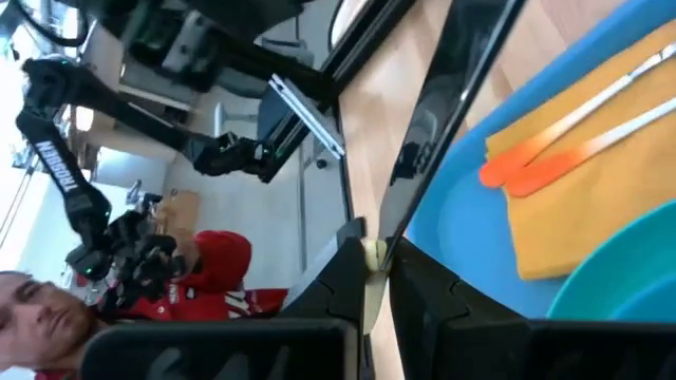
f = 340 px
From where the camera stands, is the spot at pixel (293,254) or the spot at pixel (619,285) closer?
the spot at pixel (619,285)
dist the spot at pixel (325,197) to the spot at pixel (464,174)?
1889mm
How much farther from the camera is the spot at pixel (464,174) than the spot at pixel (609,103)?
91mm
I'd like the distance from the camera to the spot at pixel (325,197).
2172mm
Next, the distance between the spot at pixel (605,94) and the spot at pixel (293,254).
2310mm
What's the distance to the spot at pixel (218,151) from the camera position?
641mm
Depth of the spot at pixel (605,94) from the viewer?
202mm
